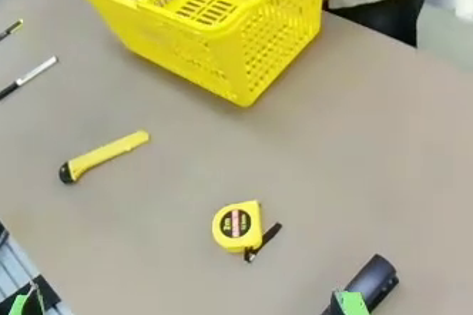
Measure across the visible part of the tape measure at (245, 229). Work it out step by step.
True size ~ 6.6 cm
Endpoints: (223, 208), (261, 245)
Apparent size = sqrt((261 - 223)**2 + (245 - 208)**2) = 53 px
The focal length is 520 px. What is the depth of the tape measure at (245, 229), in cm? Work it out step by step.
Depth = focal length * true size / apparent size = 520 * 6.6 / 53 = 64.8 cm
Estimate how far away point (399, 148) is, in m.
0.620
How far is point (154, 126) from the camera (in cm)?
77.0
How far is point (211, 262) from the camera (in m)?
0.612
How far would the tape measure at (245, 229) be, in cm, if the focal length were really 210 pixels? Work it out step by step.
Depth = focal length * true size / apparent size = 210 * 6.6 / 53 = 26.2 cm
